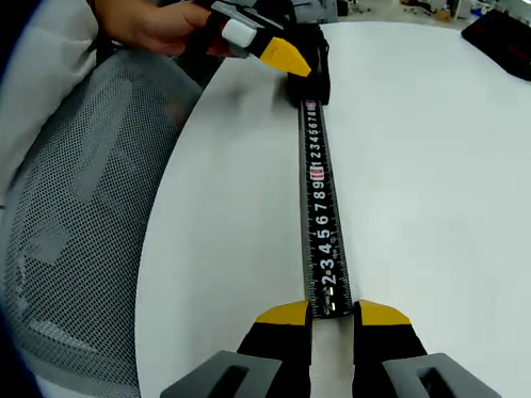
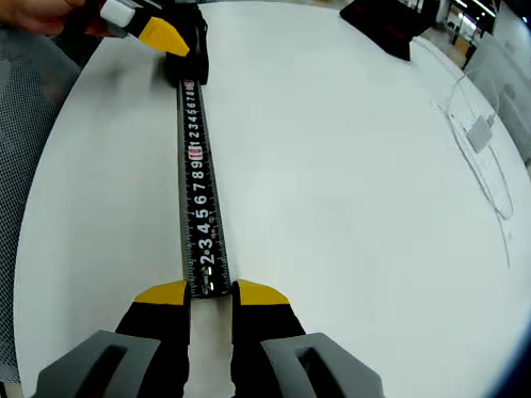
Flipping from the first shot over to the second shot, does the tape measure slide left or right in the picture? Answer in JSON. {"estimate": "left"}
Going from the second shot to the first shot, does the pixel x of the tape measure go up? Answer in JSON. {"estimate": "yes"}
